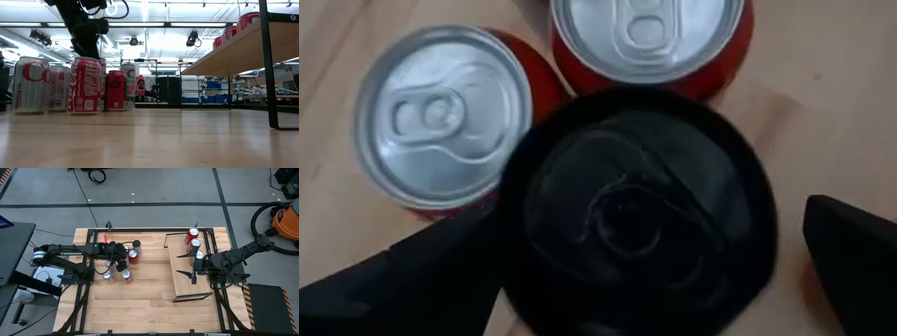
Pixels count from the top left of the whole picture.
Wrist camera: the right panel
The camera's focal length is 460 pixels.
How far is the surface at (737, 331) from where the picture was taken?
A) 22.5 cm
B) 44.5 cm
A

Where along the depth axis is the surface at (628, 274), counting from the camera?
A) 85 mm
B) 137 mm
A

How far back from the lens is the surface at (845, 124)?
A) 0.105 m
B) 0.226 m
B

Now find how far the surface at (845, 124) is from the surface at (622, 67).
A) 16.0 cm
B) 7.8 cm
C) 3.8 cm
A

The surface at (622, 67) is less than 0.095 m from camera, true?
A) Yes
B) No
B

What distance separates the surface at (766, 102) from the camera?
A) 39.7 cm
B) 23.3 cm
B

